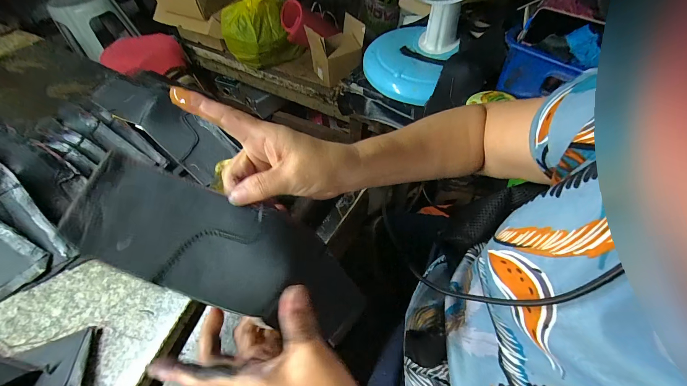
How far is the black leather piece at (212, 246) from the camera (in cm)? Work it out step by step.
Edge pixels: (76, 197), (365, 305)
True size: about 25.9 cm
Apparent size = sqrt((365 - 76)^2 + (305 - 197)^2) = 309 px
Focal length: about 290 px
Distance from the camera = focal length * true size / apparent size = 290 * 25.9 / 309 = 24.3 cm
